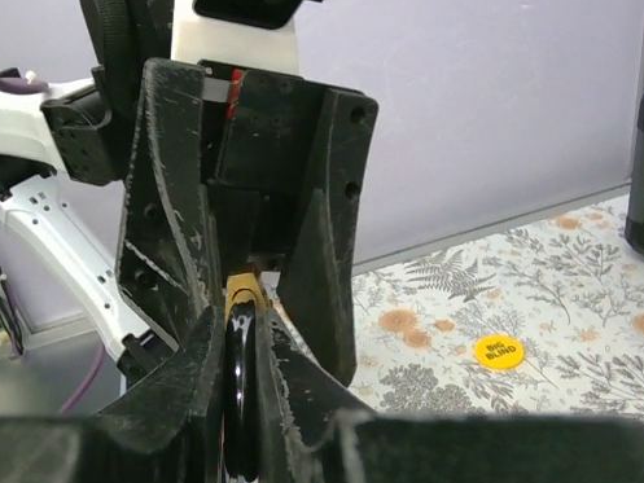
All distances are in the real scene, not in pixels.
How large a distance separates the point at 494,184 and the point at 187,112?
799 mm

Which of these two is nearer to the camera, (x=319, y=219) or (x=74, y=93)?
(x=319, y=219)

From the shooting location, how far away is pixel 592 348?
62.2 centimetres

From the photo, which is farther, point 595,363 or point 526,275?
point 526,275

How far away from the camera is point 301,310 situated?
8.72 inches

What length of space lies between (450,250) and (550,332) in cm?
20.3

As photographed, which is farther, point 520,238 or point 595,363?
point 520,238

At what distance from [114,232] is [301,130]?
0.629 metres

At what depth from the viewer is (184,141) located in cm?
20.1

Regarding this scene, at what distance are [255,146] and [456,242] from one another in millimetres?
652

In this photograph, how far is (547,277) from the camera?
2.411 feet

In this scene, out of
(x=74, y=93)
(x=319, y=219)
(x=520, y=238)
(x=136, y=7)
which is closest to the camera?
(x=319, y=219)

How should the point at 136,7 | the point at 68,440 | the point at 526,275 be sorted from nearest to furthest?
the point at 68,440 < the point at 136,7 < the point at 526,275

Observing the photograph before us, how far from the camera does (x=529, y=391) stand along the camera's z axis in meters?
0.586

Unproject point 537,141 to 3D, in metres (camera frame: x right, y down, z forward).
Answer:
(0.325, -0.153, 0.915)

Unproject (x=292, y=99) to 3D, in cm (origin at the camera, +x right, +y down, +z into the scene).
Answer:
(-1.3, -5.8, 23.1)

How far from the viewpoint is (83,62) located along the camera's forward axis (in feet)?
2.181

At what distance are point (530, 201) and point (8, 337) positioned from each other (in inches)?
33.87

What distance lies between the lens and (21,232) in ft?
1.694

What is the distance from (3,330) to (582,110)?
37.73 inches

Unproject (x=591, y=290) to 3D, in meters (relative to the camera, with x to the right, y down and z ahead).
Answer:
(0.311, 0.058, 0.702)

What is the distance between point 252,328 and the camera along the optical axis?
12.2 cm

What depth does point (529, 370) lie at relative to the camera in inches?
24.03
